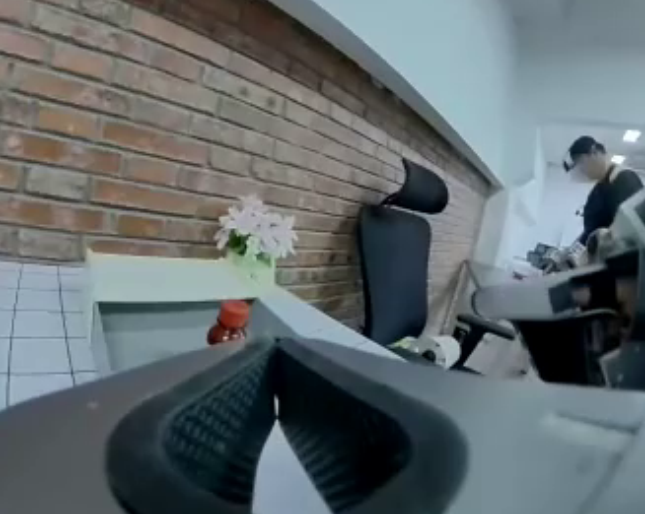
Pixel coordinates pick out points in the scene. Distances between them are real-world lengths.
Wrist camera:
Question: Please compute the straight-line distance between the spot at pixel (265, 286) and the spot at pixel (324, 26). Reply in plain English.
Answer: The vector from the spot at pixel (265, 286) to the spot at pixel (324, 26) has a length of 67.0 cm.

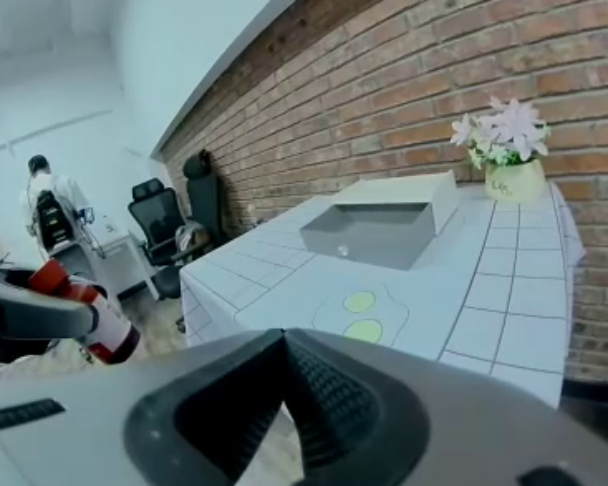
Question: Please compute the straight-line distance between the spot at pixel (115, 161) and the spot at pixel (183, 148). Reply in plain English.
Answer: The vector from the spot at pixel (115, 161) to the spot at pixel (183, 148) has a length of 120.0 cm.

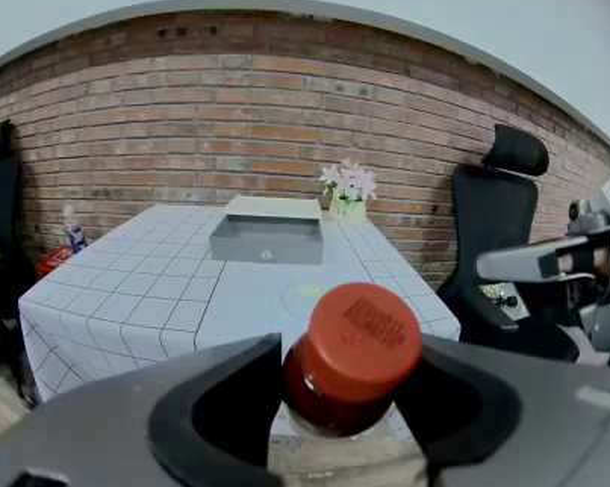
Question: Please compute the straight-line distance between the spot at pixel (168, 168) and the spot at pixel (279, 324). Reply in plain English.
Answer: The vector from the spot at pixel (168, 168) to the spot at pixel (279, 324) has a length of 74.1 cm.

